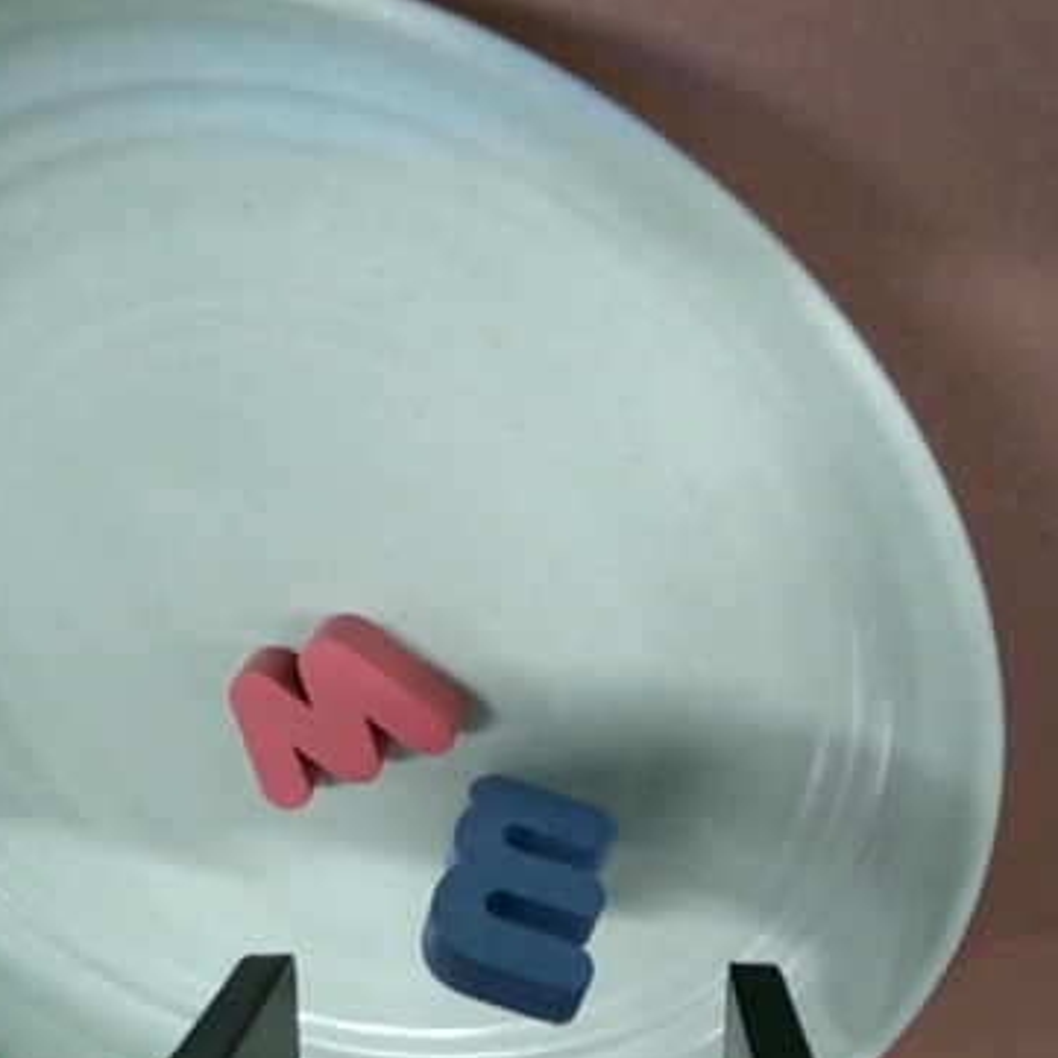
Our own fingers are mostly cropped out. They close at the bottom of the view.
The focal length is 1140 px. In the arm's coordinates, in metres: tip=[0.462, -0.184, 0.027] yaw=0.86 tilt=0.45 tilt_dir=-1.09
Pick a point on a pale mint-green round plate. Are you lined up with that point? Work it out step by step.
Pale mint-green round plate: at (124, 312)
Going straight down, the gripper lands at: (552, 894)
Gap right in the image ≈ -0.055 m
Gap up in the image ≈ 0.098 m
Image right, in the arm's axes = (cos(yaw), sin(yaw)) = (cos(0.86), sin(0.86)) = (0.652, 0.758)
Image up, in the arm's axes = (-sin(yaw), cos(yaw)) = (-0.758, 0.652)
Move = gap right × image right + gap up × image up = -0.055 × (0.652, 0.758) + 0.098 × (-0.758, 0.652) = (-0.110, 0.022) m
Target = tip + move = (0.462, -0.184) + (-0.110, 0.022) = (0.352, -0.162) m
Distance to move = √((-0.110)² + 0.022²) = 0.112 m
Lined up (within 0.02 m)? 0.112 ≥ 0.02, so no
